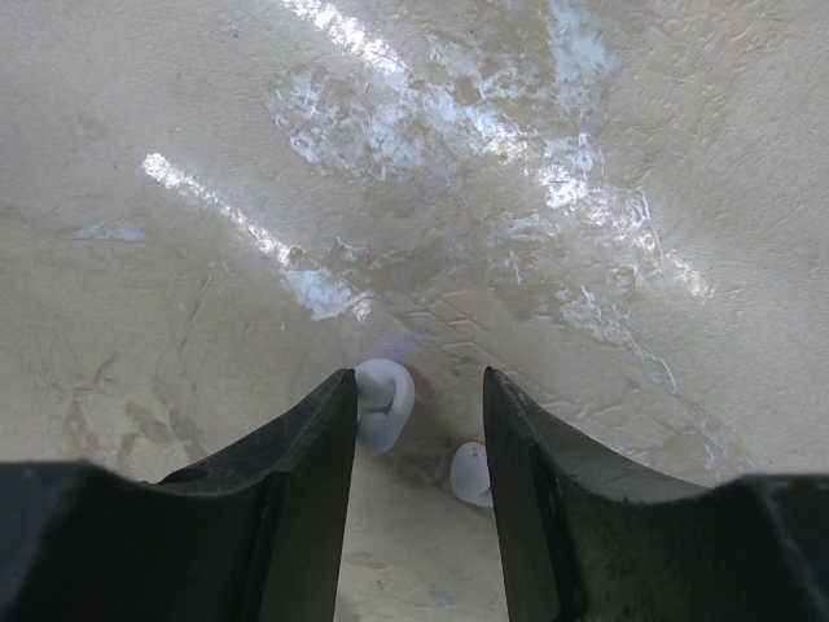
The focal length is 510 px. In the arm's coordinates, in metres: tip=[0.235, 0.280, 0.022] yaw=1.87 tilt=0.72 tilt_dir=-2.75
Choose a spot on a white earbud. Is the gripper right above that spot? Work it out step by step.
White earbud: at (384, 381)
Spot straight below the gripper: (423, 369)
Gap right in the image: about -0.012 m
Gap up in the image: about -0.002 m
Image right, in the arm's axes = (cos(yaw), sin(yaw)) = (cos(1.87), sin(1.87)) = (-0.295, 0.956)
Image up, in the arm's axes = (-sin(yaw), cos(yaw)) = (-0.956, -0.295)
Move = gap right * image right + gap up * image up = -0.012 * (-0.295, 0.956) + (-0.002) * (-0.956, -0.295) = (0.005, -0.011) m
Goal = tip + move = (0.235, 0.280) + (0.005, -0.011) = (0.240, 0.269) m
Distance to move = sqrt(0.005^2 + (-0.011)^2) = 0.012 m
Lined up (within 0.02 m)? 0.012 < 0.02, so yes
